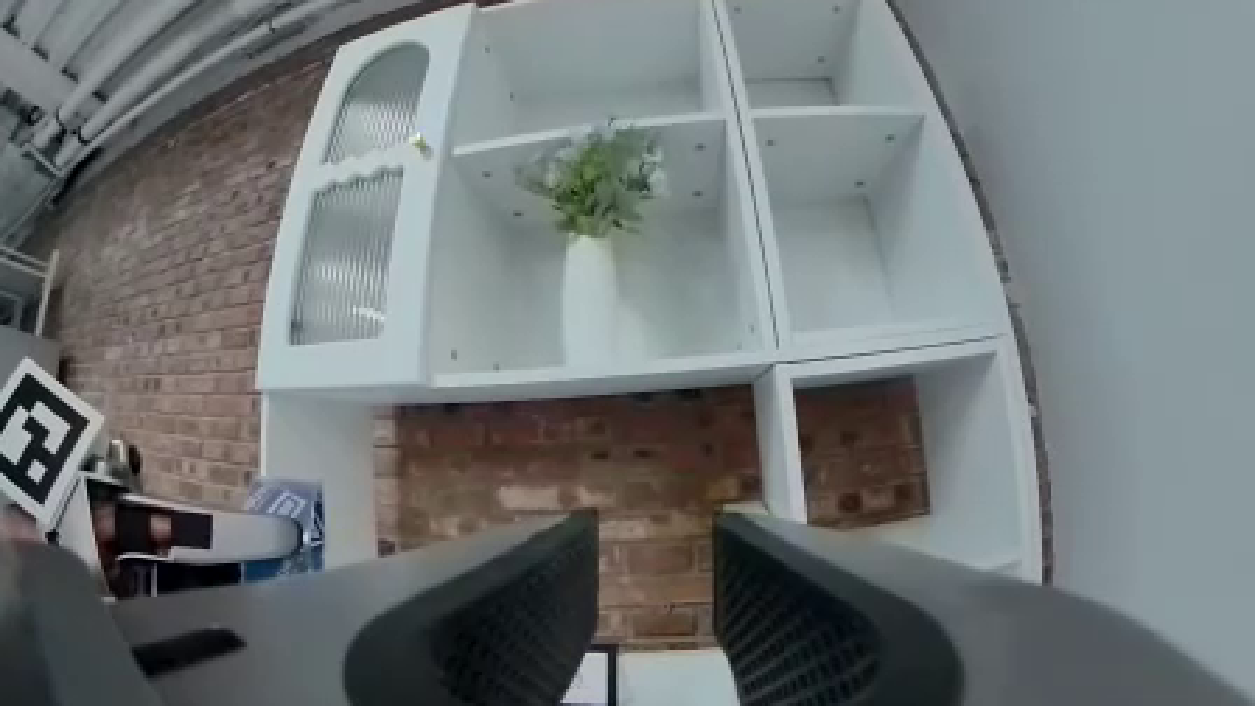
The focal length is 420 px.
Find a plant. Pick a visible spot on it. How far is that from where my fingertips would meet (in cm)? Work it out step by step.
Where the fingertips would meet: pixel (628, 508), depth ≈ 10.7 cm
Plant: pixel (598, 180), depth ≈ 52.3 cm
Ahead = object depth - fingertip depth = 52.3 - 10.7 = 41.6 cm
Right of the fingertips ≈ -6.5 cm
Down from the fingertips ≈ -21.8 cm
Distance = √(ahead² + right² + down²) = √(41.6² + (-6.5)² + (-21.8)²) = 47.4 cm
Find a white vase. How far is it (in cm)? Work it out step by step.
Pixel: (589, 270)
Edge pixels: (591, 239), (591, 365)
Apparent size = 365 - 239 = 126 px
Physical size ≈ 16.8 cm
Distance = focal length × physical size / apparent size = 420 × 16.8 / 126 = 56.0 cm
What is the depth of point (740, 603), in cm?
9.6
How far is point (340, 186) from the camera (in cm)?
55.2
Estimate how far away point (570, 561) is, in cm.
9.9
